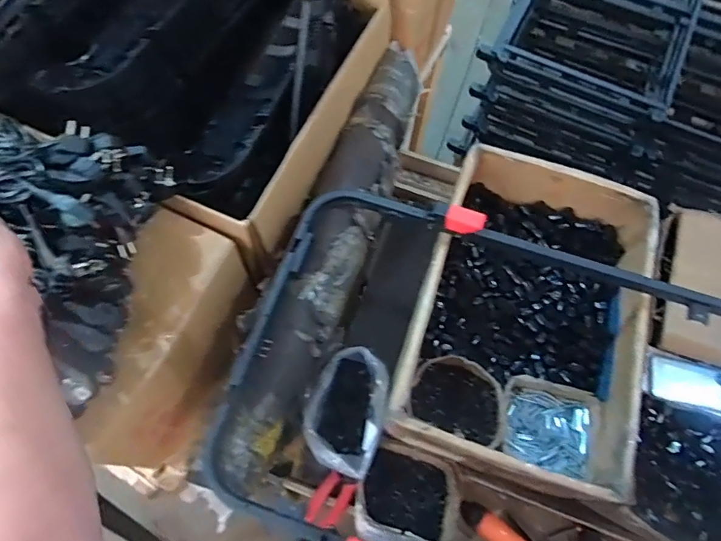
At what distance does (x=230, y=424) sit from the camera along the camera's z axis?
64.5 centimetres

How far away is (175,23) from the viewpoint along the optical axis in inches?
28.02

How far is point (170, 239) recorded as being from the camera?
0.716m

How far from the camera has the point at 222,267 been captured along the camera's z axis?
0.697 m

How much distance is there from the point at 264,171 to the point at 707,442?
0.871 metres

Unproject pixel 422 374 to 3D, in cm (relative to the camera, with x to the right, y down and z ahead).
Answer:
(10.5, 17.7, 81.4)

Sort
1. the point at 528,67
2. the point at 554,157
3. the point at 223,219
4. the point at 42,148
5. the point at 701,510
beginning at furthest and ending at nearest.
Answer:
the point at 554,157
the point at 528,67
the point at 701,510
the point at 223,219
the point at 42,148

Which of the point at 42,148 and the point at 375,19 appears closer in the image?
the point at 42,148

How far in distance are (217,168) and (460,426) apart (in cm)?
56.5

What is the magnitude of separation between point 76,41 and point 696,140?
1450 millimetres

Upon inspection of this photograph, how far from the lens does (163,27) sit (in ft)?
2.299

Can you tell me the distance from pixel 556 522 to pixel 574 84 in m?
1.187

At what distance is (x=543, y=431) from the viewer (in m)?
0.818

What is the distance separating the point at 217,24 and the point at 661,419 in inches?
39.19

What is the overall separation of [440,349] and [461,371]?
0.057 meters

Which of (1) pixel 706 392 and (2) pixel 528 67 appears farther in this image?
(2) pixel 528 67

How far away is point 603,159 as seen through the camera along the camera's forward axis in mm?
1580

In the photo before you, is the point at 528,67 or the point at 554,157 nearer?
the point at 528,67

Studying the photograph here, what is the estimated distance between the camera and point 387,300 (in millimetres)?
1141

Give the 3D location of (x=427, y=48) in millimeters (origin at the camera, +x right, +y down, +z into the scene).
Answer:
(162, -539, 1161)

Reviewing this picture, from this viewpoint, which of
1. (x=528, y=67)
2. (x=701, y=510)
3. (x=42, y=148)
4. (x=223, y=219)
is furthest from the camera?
(x=528, y=67)

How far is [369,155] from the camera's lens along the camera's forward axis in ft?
2.802

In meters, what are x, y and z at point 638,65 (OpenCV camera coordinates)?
(1.045, -0.770, 1.802)
